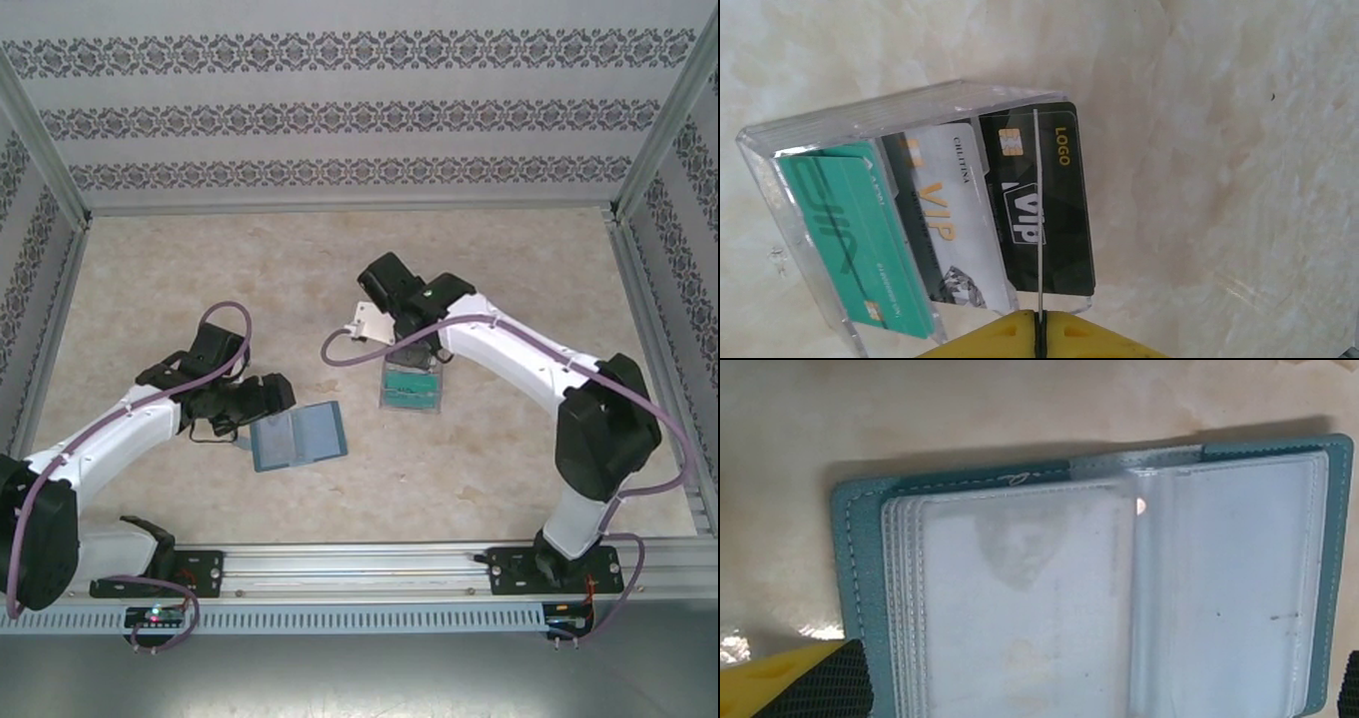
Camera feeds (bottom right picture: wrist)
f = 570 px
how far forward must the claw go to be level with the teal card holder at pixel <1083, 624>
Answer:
5.1 cm
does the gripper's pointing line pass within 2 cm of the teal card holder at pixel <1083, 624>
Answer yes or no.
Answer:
No
